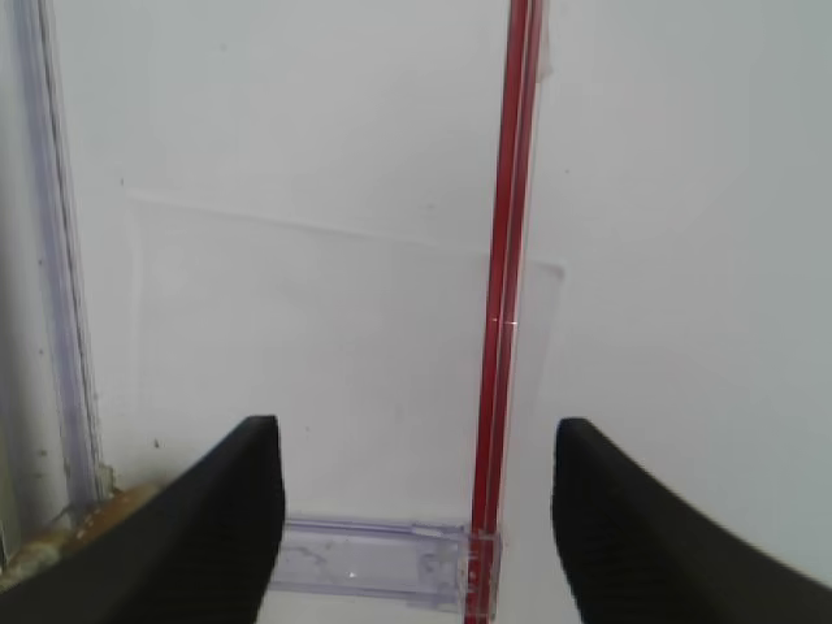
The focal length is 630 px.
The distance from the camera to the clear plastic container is 27 cm.
